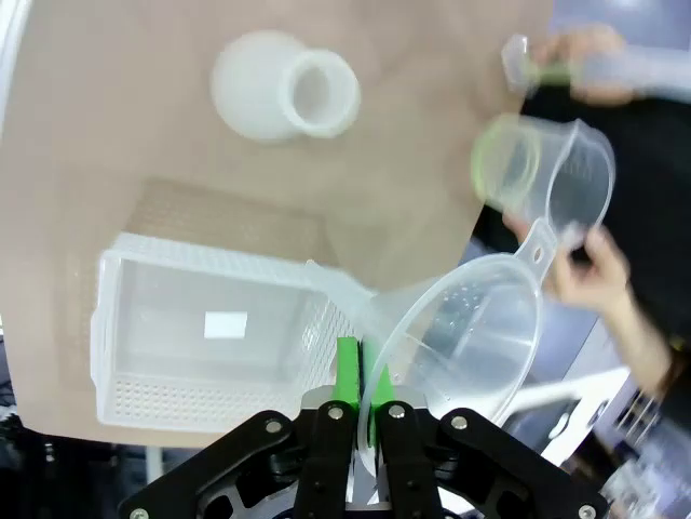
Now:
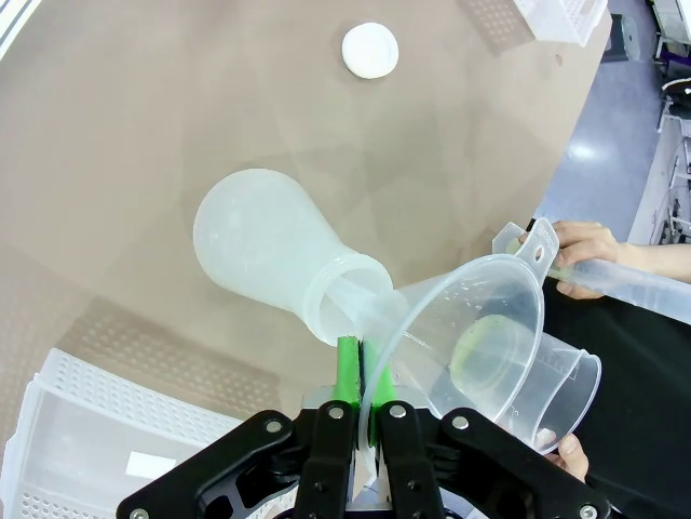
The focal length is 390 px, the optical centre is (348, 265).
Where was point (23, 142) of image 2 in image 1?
[58, 80]
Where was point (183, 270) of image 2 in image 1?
[216, 135]
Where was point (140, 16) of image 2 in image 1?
out of view
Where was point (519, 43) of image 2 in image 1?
out of view
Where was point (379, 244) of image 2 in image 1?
[388, 78]
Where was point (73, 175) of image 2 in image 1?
[106, 88]
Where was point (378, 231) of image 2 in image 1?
[384, 67]
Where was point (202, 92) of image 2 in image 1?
out of view
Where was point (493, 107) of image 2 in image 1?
out of view
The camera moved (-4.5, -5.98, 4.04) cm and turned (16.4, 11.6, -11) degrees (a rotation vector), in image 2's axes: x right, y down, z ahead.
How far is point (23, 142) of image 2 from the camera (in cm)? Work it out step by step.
Same point in image 1: (58, 80)
Lens distortion: too large to triangulate
Estimated depth ≈ 20.8 cm
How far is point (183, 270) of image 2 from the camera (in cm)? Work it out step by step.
Same point in image 1: (216, 135)
Lens distortion: too large to triangulate
Estimated depth ≈ 30.4 cm
